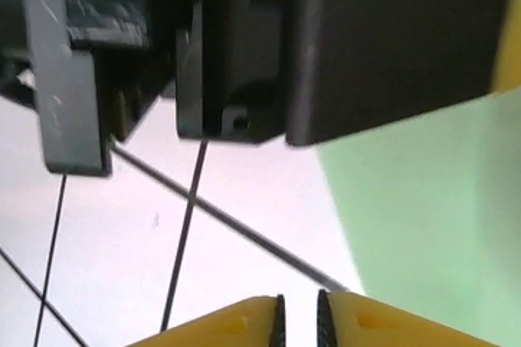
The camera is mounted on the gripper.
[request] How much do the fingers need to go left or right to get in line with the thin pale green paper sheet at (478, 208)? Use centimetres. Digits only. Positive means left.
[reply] -4.7
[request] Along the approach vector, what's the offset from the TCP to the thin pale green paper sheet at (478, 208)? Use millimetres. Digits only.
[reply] 54
